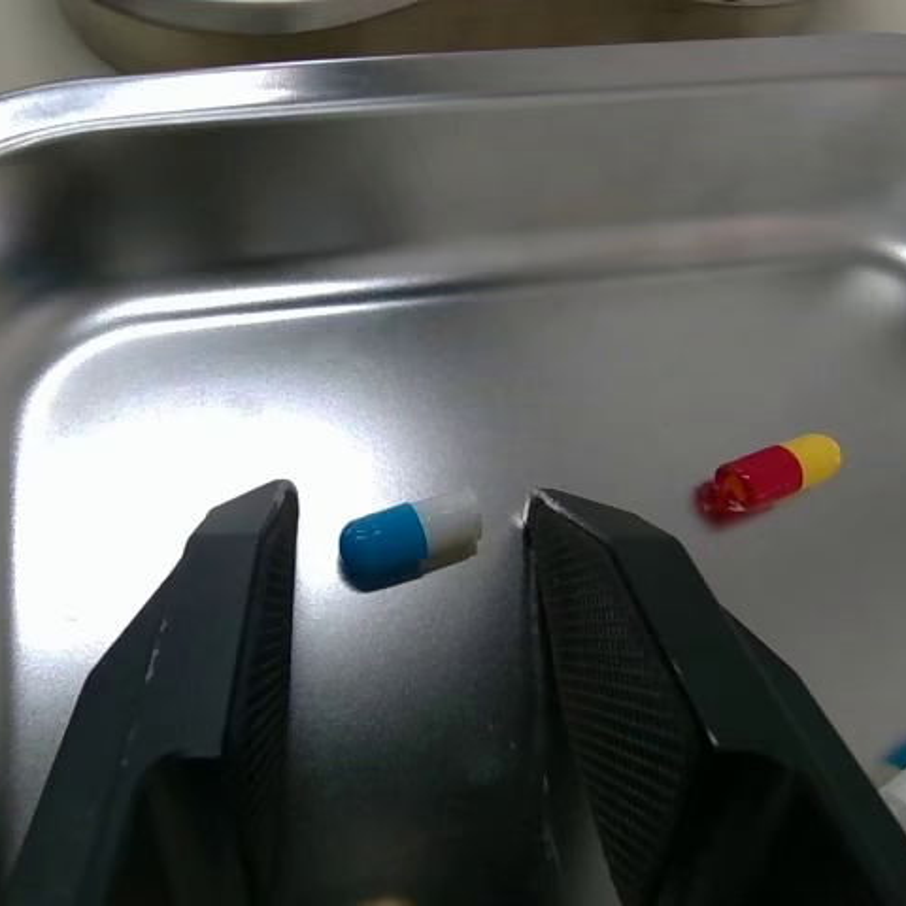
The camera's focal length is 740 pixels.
Compute the real length of the red-yellow capsule at x=774, y=470.
Answer:
The true length of the red-yellow capsule at x=774, y=470, not its pixel size, is 2.4 cm.
What's the spatial distance between the red-yellow capsule at x=774, y=470 and the blue-white capsule at x=408, y=535?
Answer:
Measured point to point, the red-yellow capsule at x=774, y=470 and the blue-white capsule at x=408, y=535 are 5.5 cm apart.
